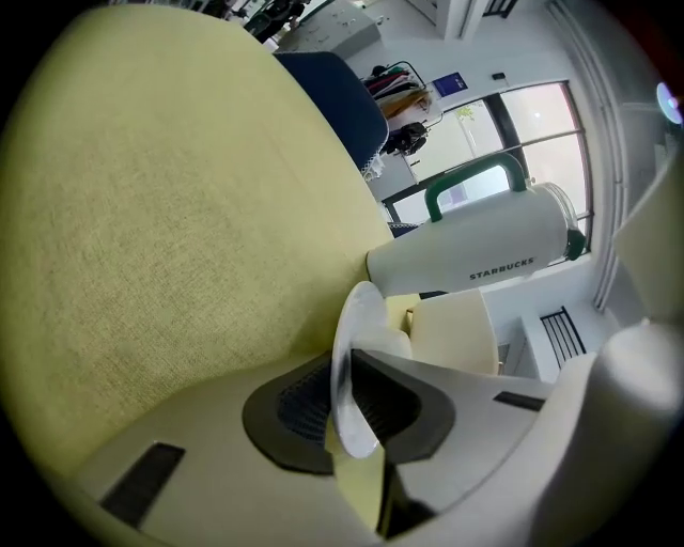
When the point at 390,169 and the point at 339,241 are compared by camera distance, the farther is the point at 390,169.
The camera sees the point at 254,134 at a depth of 4 in.
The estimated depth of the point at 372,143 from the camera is 12 in.
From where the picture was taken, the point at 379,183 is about 91 in away.
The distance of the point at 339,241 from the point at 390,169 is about 101 in.
